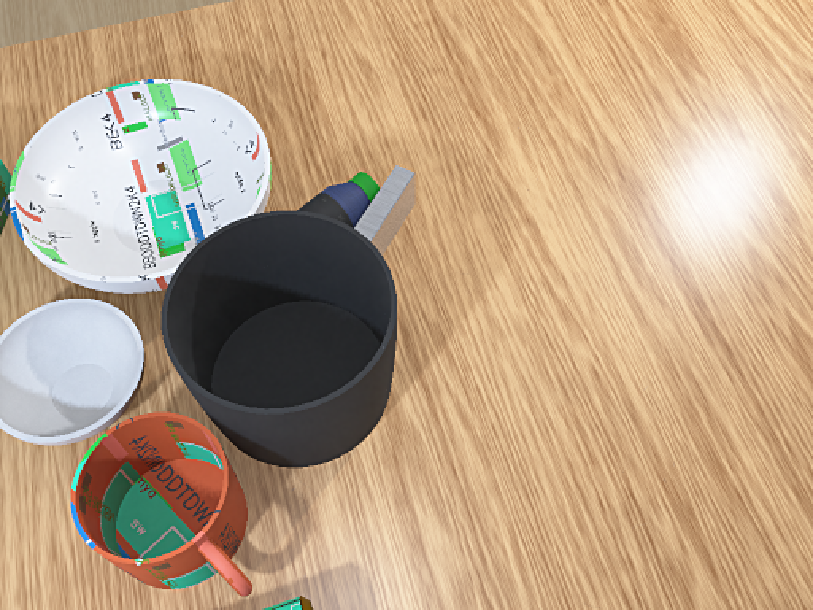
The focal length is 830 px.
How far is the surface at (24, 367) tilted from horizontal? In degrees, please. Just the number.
48
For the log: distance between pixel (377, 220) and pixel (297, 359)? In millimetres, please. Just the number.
122
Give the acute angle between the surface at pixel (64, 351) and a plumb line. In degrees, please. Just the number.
51
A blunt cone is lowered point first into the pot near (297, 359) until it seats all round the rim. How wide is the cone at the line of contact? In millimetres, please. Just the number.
140
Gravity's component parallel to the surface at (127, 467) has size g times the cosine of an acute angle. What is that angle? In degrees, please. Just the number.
2
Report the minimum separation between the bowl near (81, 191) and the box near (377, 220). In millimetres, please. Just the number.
68
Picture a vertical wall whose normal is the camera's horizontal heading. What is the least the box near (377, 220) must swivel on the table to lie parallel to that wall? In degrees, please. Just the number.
63
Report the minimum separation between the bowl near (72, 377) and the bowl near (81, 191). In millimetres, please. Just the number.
9
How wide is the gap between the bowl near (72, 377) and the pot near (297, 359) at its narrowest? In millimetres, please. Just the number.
34
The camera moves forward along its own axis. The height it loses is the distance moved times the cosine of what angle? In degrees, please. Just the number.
30
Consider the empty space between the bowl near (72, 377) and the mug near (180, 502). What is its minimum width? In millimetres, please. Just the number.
26
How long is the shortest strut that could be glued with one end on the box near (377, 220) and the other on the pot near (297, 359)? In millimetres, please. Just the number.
29
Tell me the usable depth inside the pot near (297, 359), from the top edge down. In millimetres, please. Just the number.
104
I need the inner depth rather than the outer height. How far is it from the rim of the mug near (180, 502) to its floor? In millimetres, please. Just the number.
72
